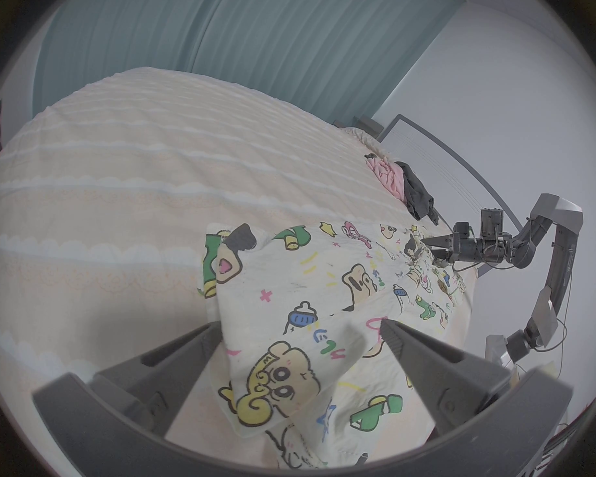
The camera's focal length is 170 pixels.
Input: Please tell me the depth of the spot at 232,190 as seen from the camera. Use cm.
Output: approx. 17.3cm
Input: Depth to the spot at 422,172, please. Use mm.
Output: approx. 1149mm
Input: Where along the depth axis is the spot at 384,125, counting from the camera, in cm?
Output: approx. 142.2cm
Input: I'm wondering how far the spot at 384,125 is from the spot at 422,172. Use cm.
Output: approx. 69.2cm
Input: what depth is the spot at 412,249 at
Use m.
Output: approx. 0.309m
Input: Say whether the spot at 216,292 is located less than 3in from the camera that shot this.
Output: no
